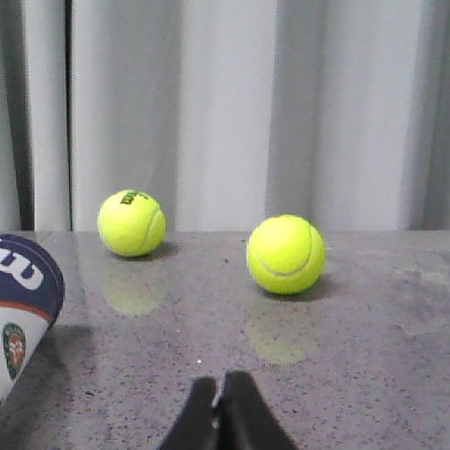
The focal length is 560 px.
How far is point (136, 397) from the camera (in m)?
0.326
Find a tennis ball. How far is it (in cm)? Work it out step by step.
Position in the image: (285, 253)
Edge pixels: (286, 215), (286, 294)
Apparent size = 294 - 215 = 79 px
True size ≈ 6.6 cm
Depth = focal length * true size / apparent size = 560 * 6.6 / 79 = 46.8 cm
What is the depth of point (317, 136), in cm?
66.8
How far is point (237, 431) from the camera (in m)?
0.089
